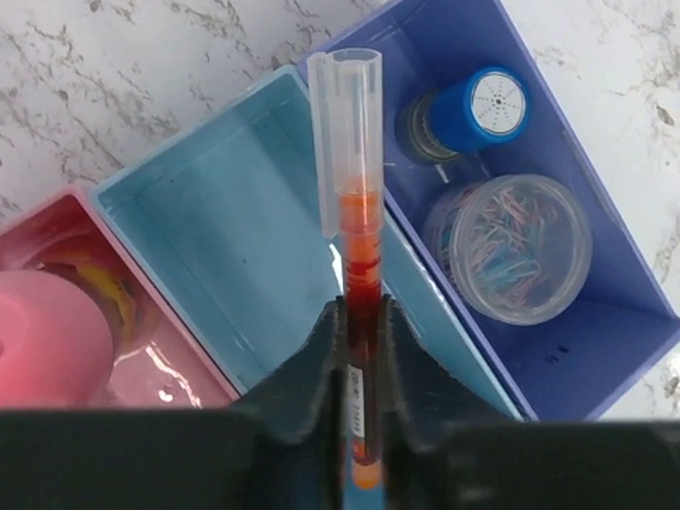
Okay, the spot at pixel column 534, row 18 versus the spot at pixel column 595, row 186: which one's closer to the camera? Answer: the spot at pixel column 595, row 186
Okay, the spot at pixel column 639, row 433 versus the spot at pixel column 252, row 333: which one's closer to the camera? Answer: the spot at pixel column 639, row 433
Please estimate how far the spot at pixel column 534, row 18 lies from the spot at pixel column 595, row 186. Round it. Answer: 11 cm
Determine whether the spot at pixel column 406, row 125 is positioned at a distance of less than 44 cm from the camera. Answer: yes
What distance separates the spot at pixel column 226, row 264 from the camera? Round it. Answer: 24 cm
